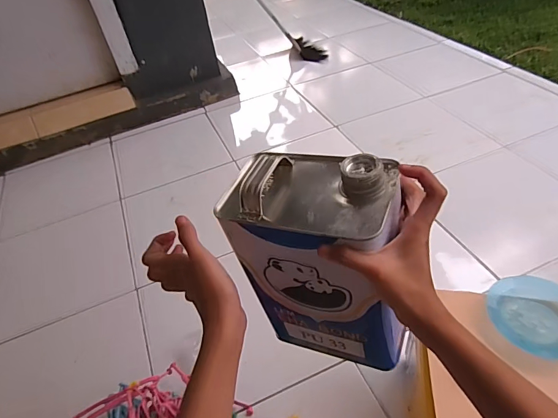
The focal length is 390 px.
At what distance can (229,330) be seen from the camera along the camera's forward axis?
0.335 meters

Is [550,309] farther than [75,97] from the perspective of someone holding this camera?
No

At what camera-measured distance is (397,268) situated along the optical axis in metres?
0.322

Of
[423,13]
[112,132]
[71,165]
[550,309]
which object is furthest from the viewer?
[423,13]

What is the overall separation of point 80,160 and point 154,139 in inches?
10.70

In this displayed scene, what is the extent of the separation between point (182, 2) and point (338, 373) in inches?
52.63

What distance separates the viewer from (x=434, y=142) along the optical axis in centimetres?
134.7

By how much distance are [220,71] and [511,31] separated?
1695mm

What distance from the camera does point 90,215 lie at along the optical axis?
119.8 cm

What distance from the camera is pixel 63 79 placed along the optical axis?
1.510m

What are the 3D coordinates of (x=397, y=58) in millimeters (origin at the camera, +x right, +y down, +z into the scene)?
(567, -719, 1862)

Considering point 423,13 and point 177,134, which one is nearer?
point 177,134

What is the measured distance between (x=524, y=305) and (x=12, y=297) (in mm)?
1142

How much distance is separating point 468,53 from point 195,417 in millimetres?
1804

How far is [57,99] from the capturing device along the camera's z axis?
1.465 meters

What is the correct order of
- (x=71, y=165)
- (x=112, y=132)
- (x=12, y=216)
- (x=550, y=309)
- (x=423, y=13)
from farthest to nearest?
(x=423, y=13)
(x=112, y=132)
(x=71, y=165)
(x=12, y=216)
(x=550, y=309)

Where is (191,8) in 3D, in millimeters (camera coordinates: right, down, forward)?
(-322, -736, 1436)

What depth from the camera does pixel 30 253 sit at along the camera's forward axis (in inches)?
43.93

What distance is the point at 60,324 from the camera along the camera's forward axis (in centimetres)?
91.5

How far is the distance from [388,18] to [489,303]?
198.2cm

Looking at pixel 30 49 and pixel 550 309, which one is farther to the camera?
pixel 30 49

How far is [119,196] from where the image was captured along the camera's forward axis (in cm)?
124.2

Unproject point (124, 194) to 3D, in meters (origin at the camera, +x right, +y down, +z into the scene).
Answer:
(-0.491, -0.047, 1.244)
